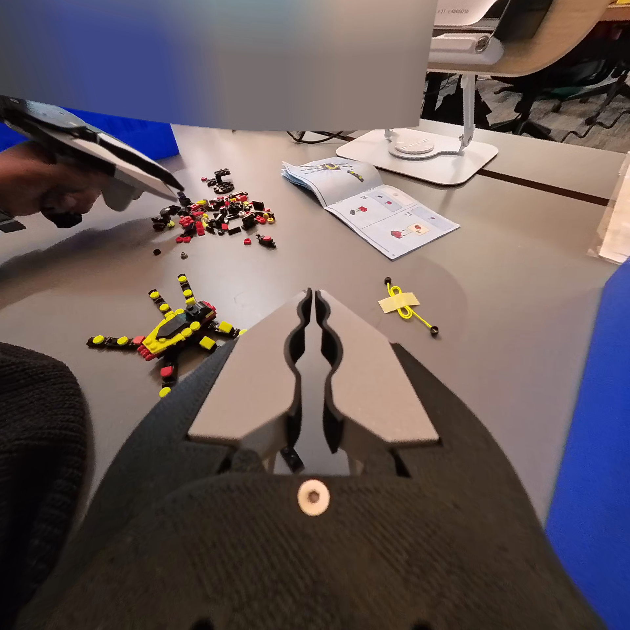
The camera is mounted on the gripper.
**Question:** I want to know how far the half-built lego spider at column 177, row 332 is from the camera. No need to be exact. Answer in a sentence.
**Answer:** The half-built lego spider at column 177, row 332 sits 21 cm from the camera.

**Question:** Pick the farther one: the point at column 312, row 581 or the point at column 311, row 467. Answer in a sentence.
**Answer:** For the point at column 312, row 581 versus the point at column 311, row 467, the deeper object is the point at column 311, row 467.

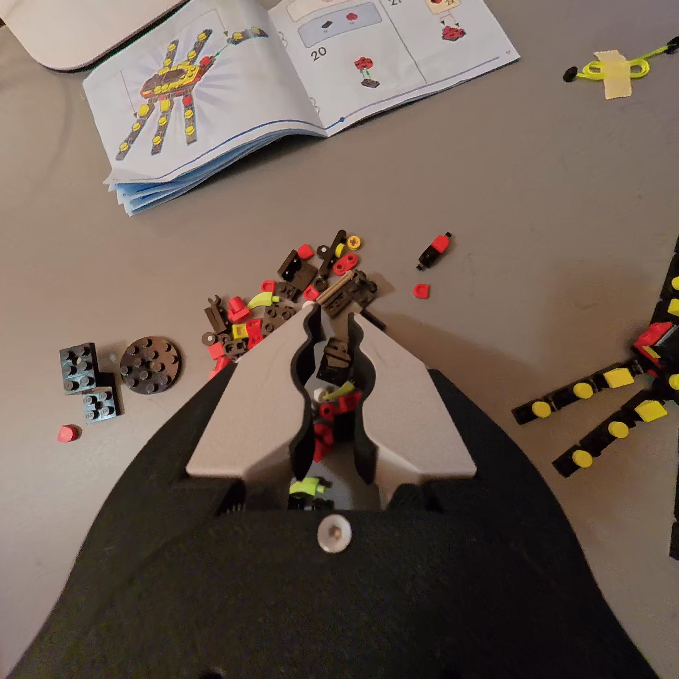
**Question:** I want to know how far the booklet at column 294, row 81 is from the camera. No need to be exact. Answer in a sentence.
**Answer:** The booklet at column 294, row 81 sits 18 cm from the camera.

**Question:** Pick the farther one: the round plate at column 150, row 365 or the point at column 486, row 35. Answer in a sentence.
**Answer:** For the round plate at column 150, row 365 versus the point at column 486, row 35, the deeper object is the point at column 486, row 35.

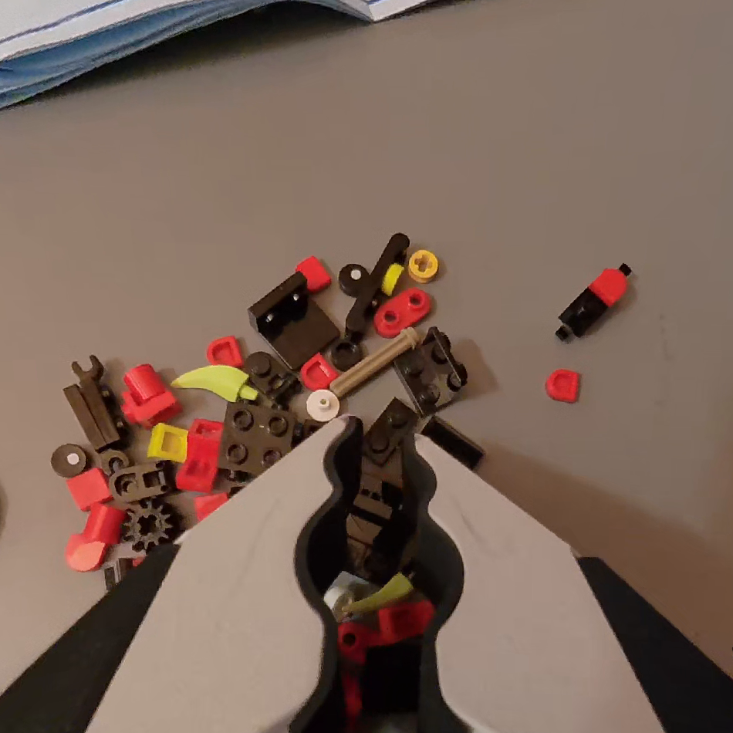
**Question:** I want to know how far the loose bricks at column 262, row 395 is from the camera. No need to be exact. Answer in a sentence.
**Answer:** The loose bricks at column 262, row 395 sits 16 cm from the camera.

